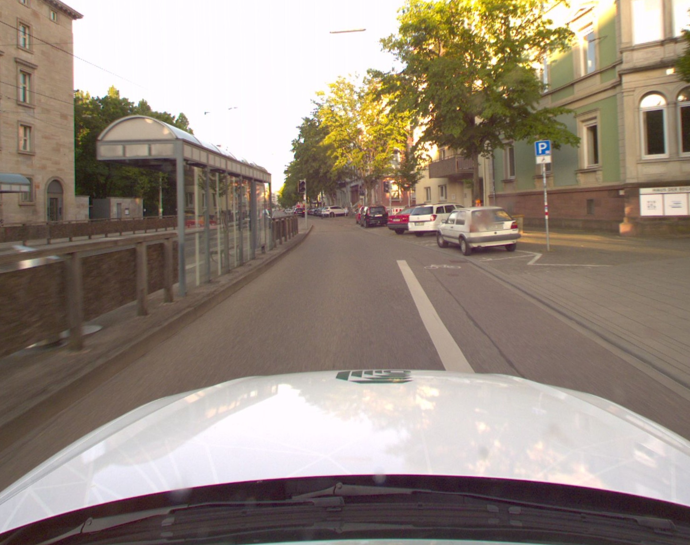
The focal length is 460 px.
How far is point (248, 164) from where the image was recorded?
12572 millimetres

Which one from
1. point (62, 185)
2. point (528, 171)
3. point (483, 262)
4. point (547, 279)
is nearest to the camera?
point (547, 279)

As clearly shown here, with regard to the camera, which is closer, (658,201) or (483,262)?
(483,262)

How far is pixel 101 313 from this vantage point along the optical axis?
546cm

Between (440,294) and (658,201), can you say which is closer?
(440,294)

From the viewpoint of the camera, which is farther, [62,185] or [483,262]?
[62,185]

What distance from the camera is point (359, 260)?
1338 cm

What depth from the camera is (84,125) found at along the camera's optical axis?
51.4 metres

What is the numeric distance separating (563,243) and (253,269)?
10014 mm

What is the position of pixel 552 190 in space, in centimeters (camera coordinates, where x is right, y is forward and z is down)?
(991, 2088, -382)

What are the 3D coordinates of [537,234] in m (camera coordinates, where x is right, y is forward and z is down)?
(7.97, 18.40, -1.56)

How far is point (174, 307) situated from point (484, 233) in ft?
30.3

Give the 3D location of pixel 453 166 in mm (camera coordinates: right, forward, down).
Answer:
(7130, 28682, -6797)

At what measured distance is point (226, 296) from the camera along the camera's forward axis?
832 cm

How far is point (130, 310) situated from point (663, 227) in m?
15.7

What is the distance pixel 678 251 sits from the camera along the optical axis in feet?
36.4

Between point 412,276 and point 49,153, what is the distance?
4148 cm

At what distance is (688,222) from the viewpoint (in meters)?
14.1

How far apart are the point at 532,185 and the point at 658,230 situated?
863 centimetres

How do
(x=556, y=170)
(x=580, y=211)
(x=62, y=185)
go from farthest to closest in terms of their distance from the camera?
(x=62, y=185), (x=556, y=170), (x=580, y=211)

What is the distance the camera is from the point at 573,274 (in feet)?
30.4

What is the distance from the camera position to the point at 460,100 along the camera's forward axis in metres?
15.3

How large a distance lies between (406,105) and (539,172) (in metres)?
8.80
